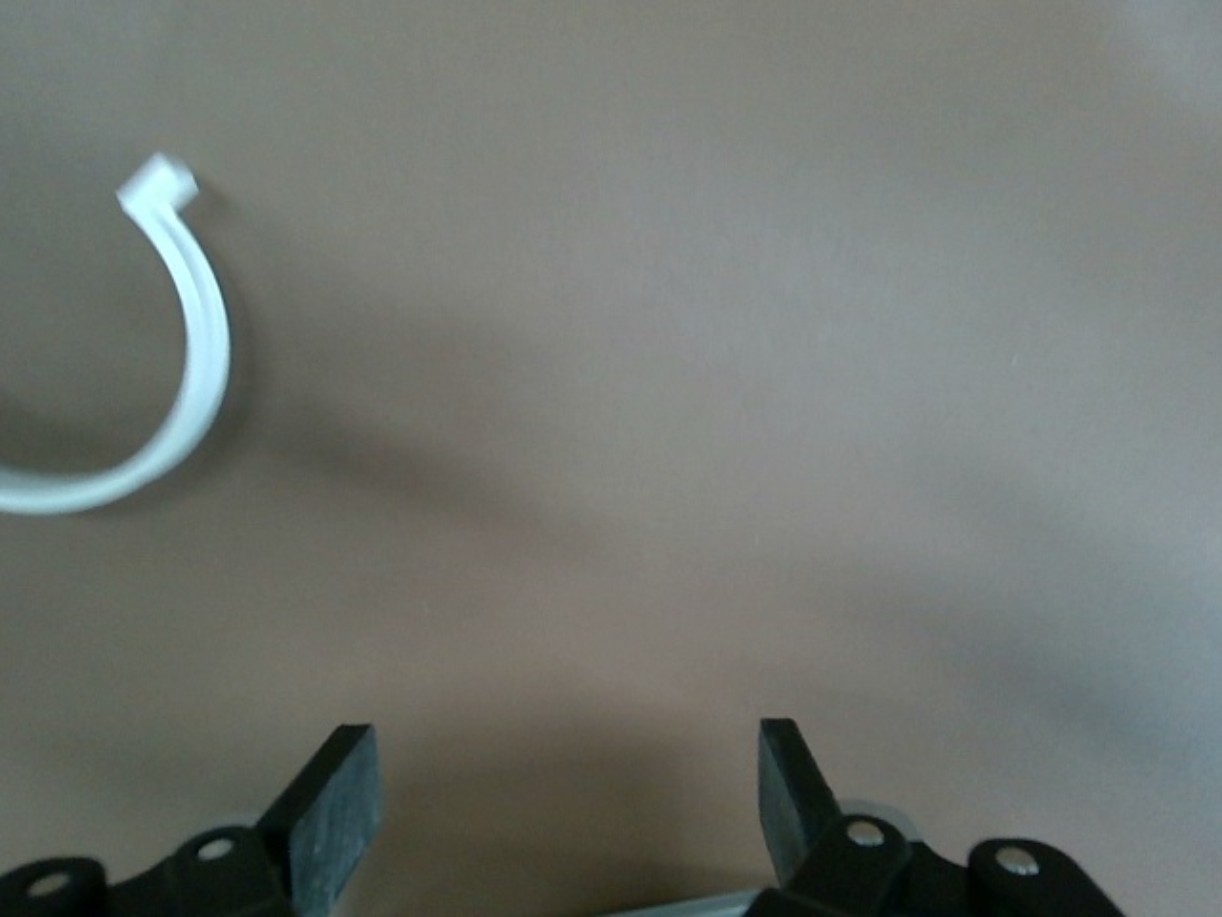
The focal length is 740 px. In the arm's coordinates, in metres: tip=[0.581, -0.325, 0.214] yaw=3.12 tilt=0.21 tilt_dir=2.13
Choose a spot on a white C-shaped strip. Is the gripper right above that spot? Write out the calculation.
White C-shaped strip: pixel (163, 186)
Where the gripper would land: (547, 480)
Gap right in the picture ≈ -0.159 m
Gap up in the picture ≈ 0.141 m
Picture right, in the arm's axes = (cos(yaw), sin(yaw)) = (cos(3.12), sin(3.12)) = (-1.000, 0.022)
Picture up, in the arm's axes = (-sin(yaw), cos(yaw)) = (-0.022, -1.000)
Move = gap right × picture right + gap up × picture up = -0.159 × (-1.000, 0.022) + 0.141 × (-0.022, -1.000) = (0.156, -0.144) m
New position = tip + move = (0.581, -0.325) + (0.156, -0.144) = (0.737, -0.469) m
Distance to move = √(0.156² + (-0.144)²) = 0.212 m
Lined up (within 0.02 m)? 0.212 ≥ 0.02, so no
